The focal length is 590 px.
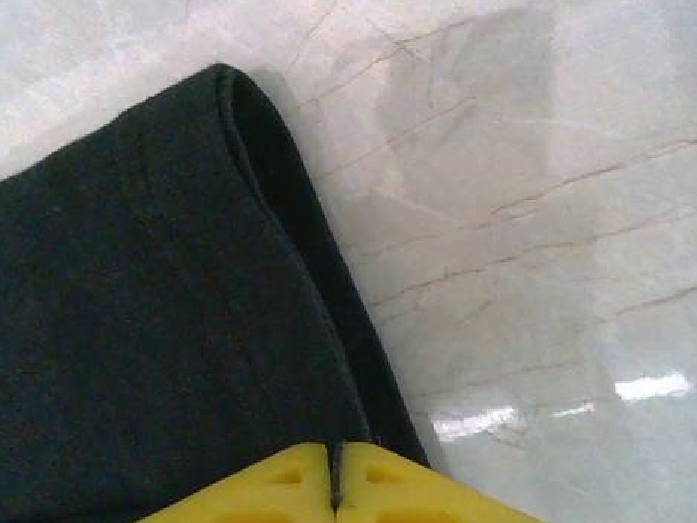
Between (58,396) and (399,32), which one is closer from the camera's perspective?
(399,32)

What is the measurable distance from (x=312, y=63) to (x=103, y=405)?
8.4 centimetres

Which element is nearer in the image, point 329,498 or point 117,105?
point 329,498

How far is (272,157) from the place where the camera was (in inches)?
4.12

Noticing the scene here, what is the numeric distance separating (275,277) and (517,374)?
0.051 m

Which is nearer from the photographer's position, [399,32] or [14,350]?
[399,32]

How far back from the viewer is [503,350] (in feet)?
0.379

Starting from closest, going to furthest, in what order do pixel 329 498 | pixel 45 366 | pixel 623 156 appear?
1. pixel 329 498
2. pixel 623 156
3. pixel 45 366

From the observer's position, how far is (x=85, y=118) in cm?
11.7

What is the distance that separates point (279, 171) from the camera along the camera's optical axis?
105 mm

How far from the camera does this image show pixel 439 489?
0.245ft

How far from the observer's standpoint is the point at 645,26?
96mm

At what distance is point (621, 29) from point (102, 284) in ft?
0.346

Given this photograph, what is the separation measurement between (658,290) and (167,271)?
0.090 metres

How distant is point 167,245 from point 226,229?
13 mm

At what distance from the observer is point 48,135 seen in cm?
12.0

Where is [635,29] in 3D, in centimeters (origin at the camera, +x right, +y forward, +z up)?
(4.7, 9.6, 3.8)

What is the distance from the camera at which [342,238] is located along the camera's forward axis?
0.115 metres

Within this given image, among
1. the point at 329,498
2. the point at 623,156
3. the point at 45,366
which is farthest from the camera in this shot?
the point at 45,366

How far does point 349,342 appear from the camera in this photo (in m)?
0.111

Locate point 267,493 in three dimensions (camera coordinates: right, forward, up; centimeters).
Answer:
(-1.0, 7.4, -2.9)

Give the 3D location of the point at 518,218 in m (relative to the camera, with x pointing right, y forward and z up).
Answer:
(0.031, 0.108, 0.008)

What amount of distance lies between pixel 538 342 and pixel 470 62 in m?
0.054
